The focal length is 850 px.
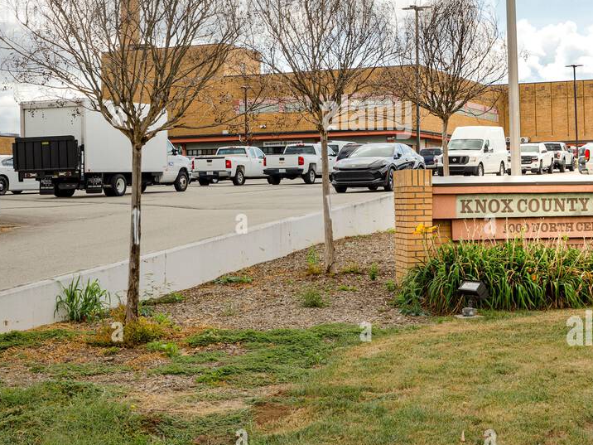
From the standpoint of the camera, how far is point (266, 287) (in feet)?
37.8

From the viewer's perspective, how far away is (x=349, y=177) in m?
26.3

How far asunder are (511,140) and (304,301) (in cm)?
388

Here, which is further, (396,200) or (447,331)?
(396,200)

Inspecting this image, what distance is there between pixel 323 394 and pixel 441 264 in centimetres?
381

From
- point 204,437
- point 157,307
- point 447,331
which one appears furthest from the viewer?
point 157,307

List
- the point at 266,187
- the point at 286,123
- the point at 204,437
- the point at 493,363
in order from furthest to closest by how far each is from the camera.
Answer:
the point at 286,123 → the point at 266,187 → the point at 493,363 → the point at 204,437

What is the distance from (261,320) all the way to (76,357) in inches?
88.1

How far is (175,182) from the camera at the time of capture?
30008 millimetres

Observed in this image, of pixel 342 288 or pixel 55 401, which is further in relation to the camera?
pixel 342 288

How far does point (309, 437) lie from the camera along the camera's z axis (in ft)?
16.8

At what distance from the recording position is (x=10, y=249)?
13.8 meters

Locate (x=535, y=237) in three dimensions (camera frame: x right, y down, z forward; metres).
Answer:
(2.97, 0.19, 10.47)

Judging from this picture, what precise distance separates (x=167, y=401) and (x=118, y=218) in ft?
41.3

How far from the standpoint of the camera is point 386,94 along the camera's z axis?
22.3m

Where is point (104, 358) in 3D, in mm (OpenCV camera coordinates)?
(-1697, 1199, 7895)

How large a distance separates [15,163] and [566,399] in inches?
968

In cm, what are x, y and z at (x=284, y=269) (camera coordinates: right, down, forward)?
(-17, 69, 1283)

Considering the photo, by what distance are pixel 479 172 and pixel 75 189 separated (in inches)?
578

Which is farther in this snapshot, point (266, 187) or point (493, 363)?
point (266, 187)

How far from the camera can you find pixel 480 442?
4.89 meters

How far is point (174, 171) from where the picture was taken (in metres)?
29.8

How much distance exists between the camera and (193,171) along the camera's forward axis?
36421 millimetres
